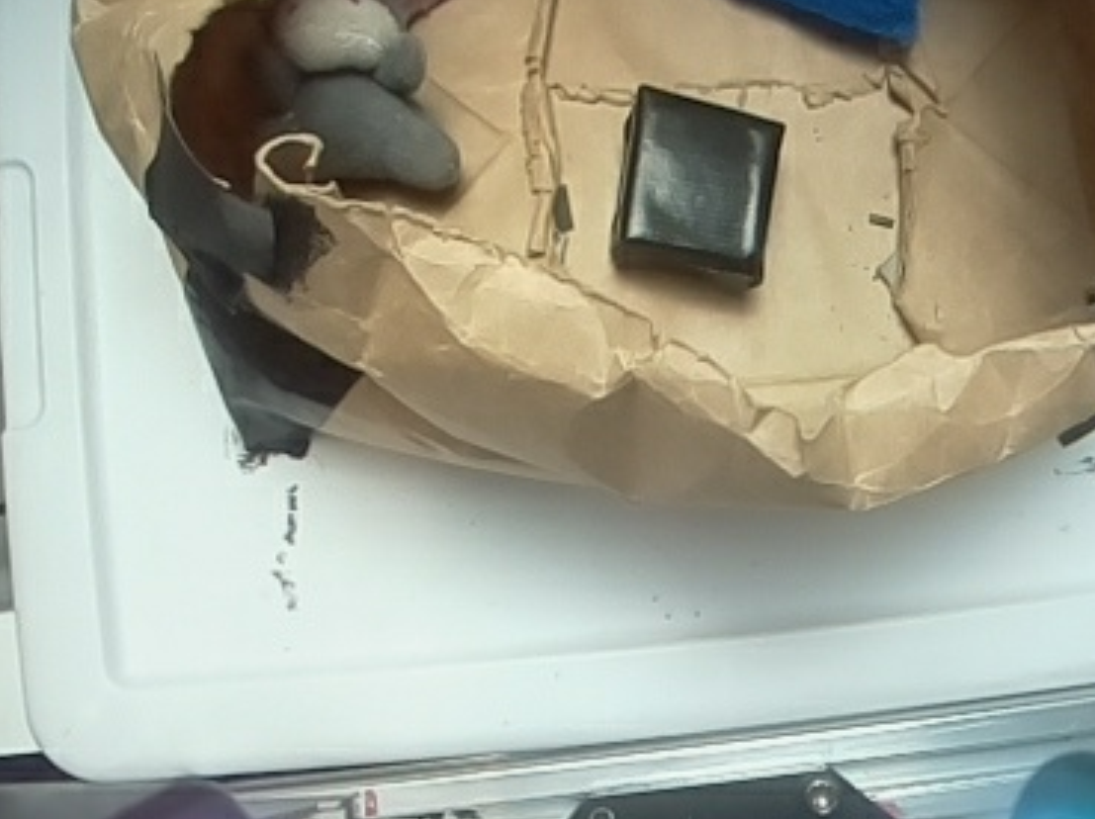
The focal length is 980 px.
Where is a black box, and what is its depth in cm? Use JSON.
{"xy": [695, 185], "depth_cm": 27.0}
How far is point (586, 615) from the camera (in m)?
0.286
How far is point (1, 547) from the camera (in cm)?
29.8
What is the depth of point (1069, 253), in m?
0.285
